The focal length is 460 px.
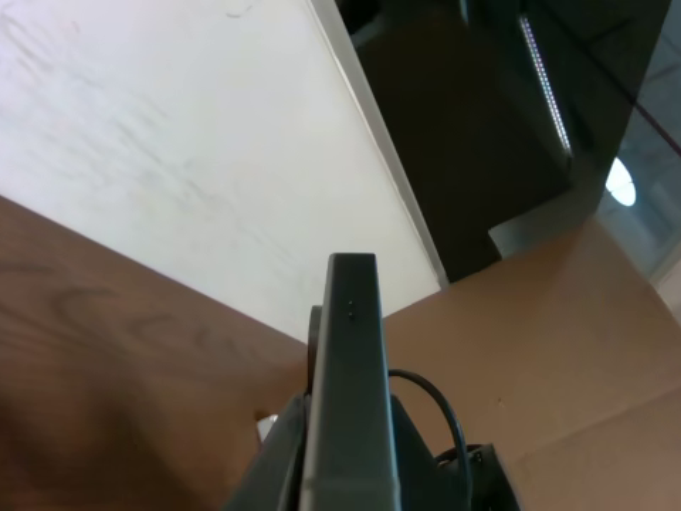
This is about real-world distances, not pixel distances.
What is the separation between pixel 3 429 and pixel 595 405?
39.36 inches

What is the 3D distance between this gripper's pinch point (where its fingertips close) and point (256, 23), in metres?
0.410

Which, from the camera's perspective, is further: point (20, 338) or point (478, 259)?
point (478, 259)

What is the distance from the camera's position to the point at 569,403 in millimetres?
959

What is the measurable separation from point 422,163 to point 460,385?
567 mm

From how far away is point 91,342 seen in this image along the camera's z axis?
494 mm

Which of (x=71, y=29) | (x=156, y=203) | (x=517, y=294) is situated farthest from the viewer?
(x=517, y=294)

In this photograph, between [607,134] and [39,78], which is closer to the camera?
[39,78]

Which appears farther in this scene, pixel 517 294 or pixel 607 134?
pixel 517 294

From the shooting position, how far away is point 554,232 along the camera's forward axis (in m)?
1.135

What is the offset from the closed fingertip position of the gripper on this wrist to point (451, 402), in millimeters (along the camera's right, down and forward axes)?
(254, 304, 953)

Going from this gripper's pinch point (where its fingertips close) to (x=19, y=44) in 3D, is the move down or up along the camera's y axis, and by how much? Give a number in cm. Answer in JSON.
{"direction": "up", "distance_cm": 19.7}

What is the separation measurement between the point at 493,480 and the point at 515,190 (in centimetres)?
75.6

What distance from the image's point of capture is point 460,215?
0.924 meters

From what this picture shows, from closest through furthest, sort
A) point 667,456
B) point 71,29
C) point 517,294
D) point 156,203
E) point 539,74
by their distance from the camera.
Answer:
point 71,29 < point 156,203 < point 539,74 < point 667,456 < point 517,294

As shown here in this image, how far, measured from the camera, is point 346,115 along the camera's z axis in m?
0.553

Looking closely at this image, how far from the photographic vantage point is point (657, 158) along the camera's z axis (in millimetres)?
3100

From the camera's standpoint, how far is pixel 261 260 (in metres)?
0.754

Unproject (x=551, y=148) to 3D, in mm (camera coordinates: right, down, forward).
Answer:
(399, -203, 855)

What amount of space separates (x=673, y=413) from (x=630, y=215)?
9.276 ft

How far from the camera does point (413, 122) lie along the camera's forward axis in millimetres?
655

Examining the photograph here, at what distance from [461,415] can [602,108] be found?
0.693 m

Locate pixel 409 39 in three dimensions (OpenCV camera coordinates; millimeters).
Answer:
(81, -254, 537)

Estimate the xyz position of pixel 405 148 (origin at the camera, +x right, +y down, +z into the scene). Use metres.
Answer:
(0.098, -0.162, 0.694)

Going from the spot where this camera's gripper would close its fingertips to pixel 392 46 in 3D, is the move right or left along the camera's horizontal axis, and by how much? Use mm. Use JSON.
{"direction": "right", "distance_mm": 58}

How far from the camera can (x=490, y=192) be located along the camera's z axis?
35.37 inches

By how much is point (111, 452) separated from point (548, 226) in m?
1.019
